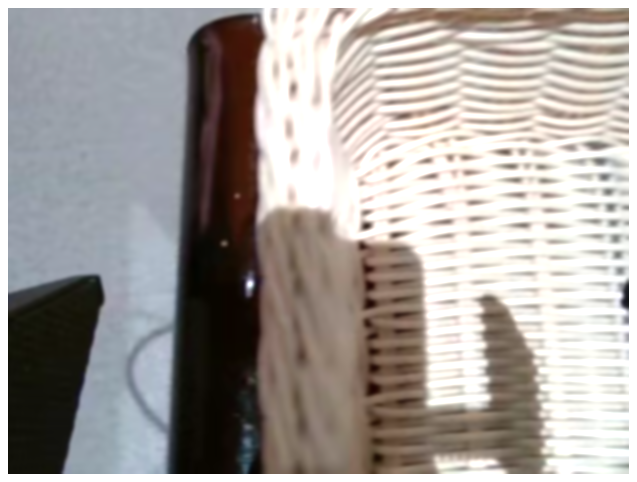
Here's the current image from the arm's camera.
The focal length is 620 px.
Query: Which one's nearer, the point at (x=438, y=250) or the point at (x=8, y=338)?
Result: the point at (x=8, y=338)
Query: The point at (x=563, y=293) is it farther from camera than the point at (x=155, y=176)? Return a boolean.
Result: false
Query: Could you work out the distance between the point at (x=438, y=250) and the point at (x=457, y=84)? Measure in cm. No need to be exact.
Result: 5 centimetres
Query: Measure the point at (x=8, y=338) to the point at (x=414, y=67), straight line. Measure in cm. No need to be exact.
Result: 13 centimetres
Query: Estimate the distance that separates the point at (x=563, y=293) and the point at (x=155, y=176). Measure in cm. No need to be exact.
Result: 42 centimetres
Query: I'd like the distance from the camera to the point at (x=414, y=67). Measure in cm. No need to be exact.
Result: 17 centimetres
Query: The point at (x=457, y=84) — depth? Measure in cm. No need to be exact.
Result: 18 centimetres
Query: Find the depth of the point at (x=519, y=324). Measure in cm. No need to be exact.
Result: 19 centimetres
